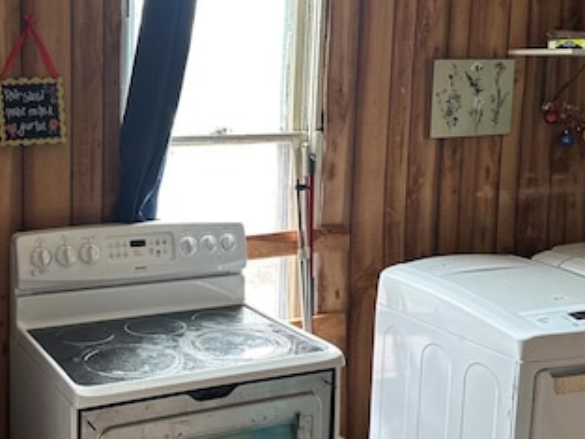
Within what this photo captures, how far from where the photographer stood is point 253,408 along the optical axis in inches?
83.2

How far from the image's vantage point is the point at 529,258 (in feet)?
11.1

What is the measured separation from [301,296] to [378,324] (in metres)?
0.28

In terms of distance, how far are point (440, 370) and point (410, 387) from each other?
0.56ft

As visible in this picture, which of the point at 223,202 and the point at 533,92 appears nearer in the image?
the point at 223,202

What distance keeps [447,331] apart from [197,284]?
761 mm

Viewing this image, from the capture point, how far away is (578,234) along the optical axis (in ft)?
12.3

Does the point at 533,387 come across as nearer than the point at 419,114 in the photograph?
Yes

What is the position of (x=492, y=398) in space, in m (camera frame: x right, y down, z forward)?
(0.55, 0.50, 2.52)

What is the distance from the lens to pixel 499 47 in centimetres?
333

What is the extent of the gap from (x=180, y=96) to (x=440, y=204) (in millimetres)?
1203

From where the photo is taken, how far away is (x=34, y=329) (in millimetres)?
2321

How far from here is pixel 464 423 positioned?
2.63 metres

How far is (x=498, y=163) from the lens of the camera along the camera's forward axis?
3427mm

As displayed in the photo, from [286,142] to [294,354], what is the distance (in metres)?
0.97

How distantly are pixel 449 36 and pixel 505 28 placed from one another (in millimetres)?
276

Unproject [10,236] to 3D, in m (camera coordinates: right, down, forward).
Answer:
(-0.80, 0.05, 2.39)

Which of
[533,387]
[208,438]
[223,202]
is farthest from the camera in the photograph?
[223,202]

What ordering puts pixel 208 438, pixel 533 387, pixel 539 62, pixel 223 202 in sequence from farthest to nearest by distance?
pixel 539 62
pixel 223 202
pixel 533 387
pixel 208 438

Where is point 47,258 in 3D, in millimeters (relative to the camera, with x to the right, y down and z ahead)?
(-674, 109, 2347)

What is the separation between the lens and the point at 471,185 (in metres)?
3.37

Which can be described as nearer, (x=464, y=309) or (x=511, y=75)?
(x=464, y=309)

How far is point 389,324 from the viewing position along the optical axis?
2895 mm
